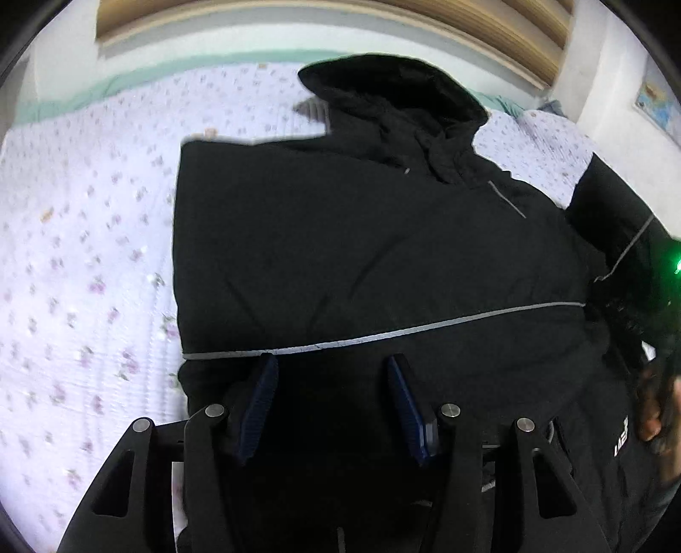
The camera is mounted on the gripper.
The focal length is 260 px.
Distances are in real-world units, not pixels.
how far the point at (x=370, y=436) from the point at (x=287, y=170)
16.1 cm
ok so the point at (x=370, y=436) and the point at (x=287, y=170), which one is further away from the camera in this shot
The point at (x=287, y=170)
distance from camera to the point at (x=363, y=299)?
13.1 cm
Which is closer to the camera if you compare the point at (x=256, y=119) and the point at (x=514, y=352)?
The point at (x=514, y=352)
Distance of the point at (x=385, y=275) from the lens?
13.9 cm
